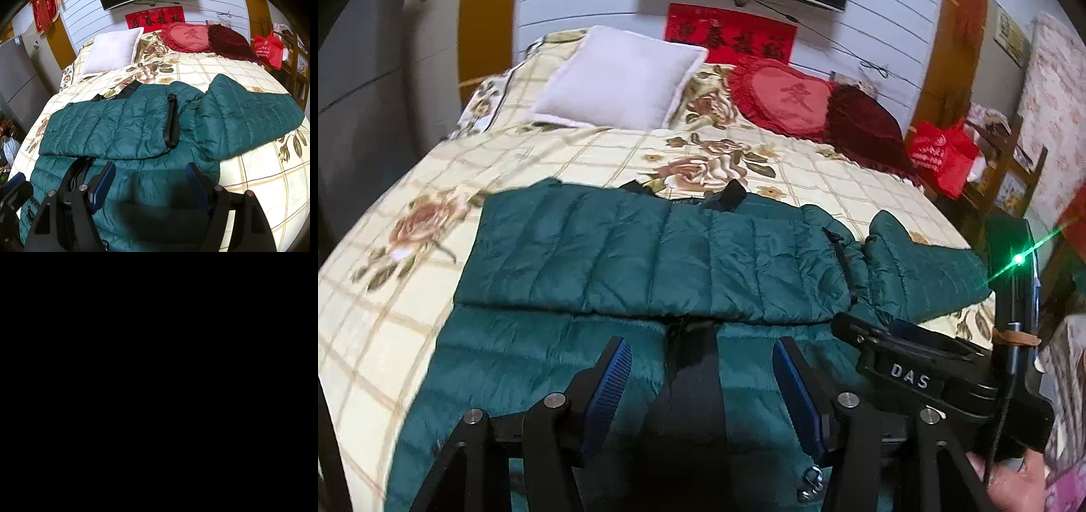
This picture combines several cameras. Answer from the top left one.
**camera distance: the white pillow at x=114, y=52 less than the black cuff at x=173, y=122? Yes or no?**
no

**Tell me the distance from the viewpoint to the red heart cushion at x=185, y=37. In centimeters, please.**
63.9cm

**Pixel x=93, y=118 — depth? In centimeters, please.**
22.7cm

